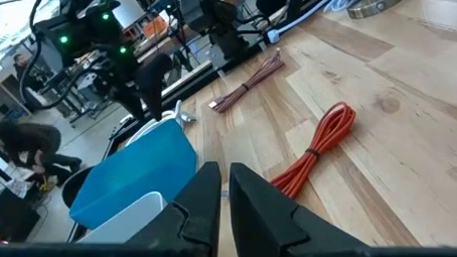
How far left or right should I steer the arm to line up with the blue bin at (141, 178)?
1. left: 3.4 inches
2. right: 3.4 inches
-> 1. left: 3.4 inches
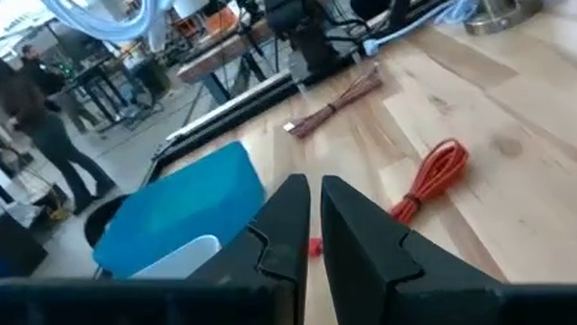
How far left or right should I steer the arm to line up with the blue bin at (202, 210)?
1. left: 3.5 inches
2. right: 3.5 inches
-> 1. left: 3.5 inches
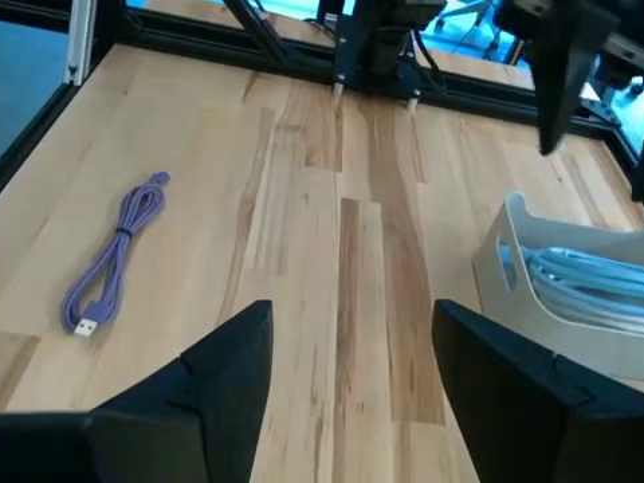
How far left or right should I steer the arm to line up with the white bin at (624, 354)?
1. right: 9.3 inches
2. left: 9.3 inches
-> 1. right: 9.3 inches
